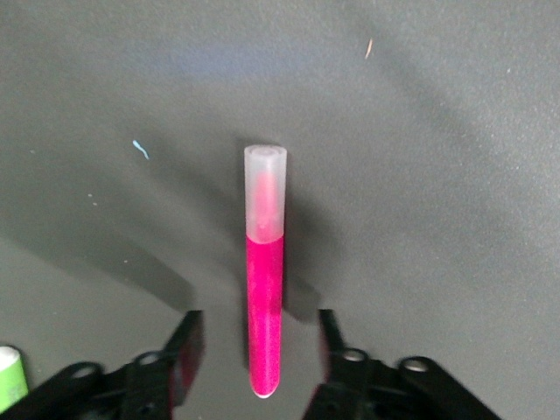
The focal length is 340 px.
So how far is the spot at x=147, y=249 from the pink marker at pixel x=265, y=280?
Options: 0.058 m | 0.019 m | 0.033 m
0.058 m
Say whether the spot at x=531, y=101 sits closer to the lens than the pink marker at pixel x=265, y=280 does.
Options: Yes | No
Yes
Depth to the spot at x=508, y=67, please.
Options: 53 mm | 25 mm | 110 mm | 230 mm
110 mm
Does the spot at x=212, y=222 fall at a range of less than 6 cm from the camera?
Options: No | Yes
No
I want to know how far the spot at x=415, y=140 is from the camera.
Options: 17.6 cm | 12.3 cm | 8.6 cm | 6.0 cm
12.3 cm
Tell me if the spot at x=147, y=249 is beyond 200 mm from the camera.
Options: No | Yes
No
